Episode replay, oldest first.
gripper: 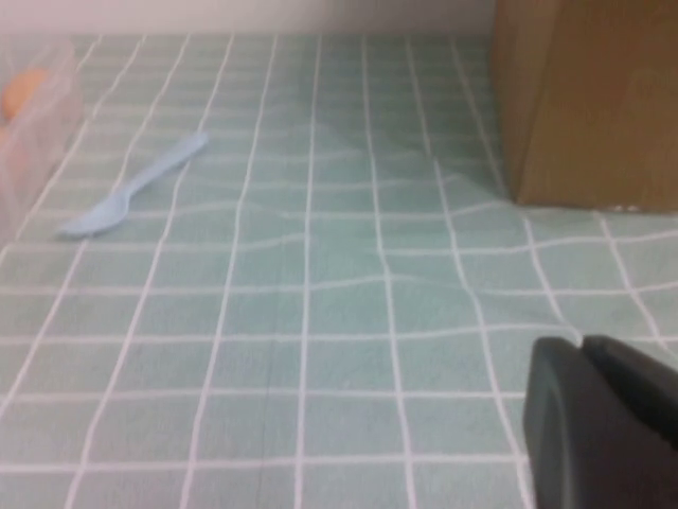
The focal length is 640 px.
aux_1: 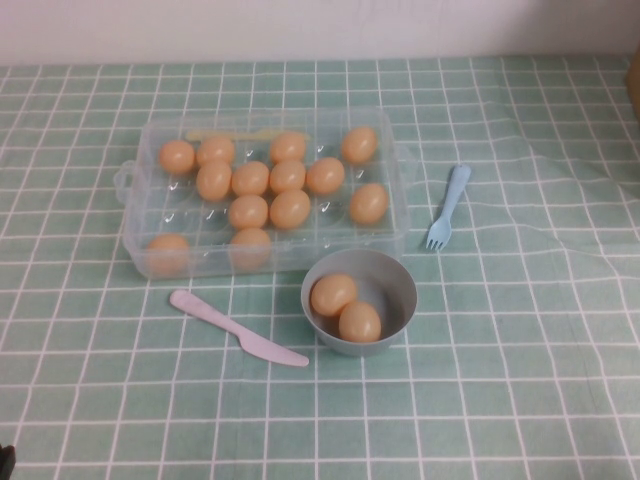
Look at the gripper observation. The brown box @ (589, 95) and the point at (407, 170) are 5.5 inches apart.
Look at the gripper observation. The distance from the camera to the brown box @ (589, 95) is 15.0 inches.
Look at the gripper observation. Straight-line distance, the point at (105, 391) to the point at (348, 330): 4.9 inches.
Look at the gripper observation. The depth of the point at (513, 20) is 19.4 inches.
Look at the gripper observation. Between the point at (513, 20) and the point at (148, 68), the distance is 13.6 inches.
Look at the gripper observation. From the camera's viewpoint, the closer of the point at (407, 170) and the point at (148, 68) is the point at (407, 170).
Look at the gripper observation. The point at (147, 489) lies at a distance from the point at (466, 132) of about 14.9 inches.
